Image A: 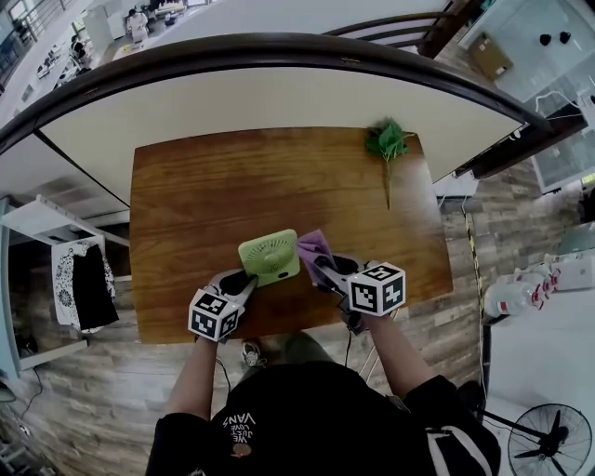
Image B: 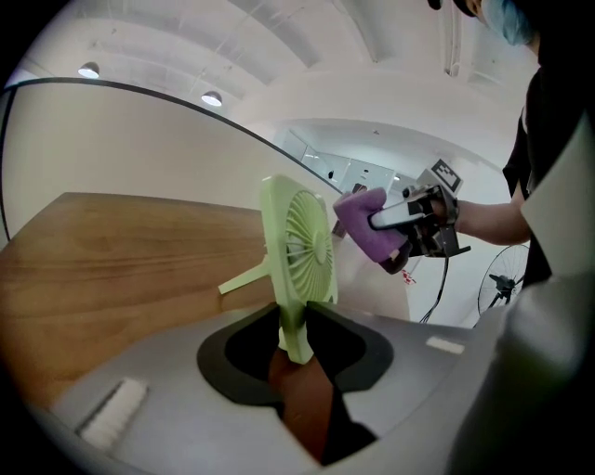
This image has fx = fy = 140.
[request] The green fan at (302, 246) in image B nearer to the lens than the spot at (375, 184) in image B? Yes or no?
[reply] yes
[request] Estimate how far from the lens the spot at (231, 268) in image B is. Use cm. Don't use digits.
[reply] nineteen centimetres
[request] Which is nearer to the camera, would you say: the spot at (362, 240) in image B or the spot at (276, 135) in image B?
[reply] the spot at (362, 240) in image B
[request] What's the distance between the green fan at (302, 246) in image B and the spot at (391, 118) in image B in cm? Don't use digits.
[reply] two hundred forty-six centimetres
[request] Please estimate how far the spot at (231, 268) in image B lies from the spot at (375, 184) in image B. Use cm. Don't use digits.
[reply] four hundred two centimetres
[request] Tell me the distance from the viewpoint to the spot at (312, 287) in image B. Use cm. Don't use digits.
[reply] eleven centimetres
